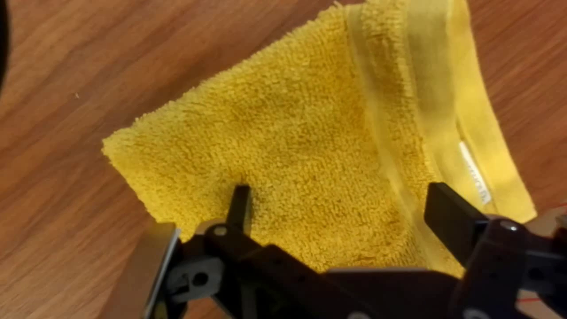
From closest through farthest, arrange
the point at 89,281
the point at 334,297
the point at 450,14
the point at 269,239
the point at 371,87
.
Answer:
1. the point at 334,297
2. the point at 450,14
3. the point at 371,87
4. the point at 269,239
5. the point at 89,281

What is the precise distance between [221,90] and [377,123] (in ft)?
0.244

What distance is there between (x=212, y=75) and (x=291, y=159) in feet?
0.189

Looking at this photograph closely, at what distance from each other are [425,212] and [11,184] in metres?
0.211

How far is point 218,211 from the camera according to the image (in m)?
0.162

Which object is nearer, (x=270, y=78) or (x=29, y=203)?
(x=270, y=78)

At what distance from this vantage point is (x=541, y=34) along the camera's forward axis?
0.176 m

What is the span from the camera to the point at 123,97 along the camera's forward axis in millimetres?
159

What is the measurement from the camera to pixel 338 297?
0.242ft

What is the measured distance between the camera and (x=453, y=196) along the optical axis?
0.141 metres

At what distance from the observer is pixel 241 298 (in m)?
0.096

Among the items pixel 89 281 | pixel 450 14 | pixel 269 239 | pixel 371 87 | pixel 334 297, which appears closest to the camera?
pixel 334 297

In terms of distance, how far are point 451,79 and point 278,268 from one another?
0.363 ft

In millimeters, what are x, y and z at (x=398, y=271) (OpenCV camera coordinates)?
(33, 32, 95)

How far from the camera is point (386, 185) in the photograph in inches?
6.67

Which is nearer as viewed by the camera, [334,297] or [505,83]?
[334,297]

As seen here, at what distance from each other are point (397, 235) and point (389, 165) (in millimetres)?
41

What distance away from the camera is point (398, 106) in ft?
0.484

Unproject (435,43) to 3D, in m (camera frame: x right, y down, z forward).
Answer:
(0.059, -0.046, 0.128)

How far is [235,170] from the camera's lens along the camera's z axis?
0.503 feet

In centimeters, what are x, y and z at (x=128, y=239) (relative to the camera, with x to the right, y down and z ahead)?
(-9.0, 4.5, 18.5)

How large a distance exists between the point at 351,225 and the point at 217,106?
3.62 inches

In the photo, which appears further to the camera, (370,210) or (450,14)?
(370,210)
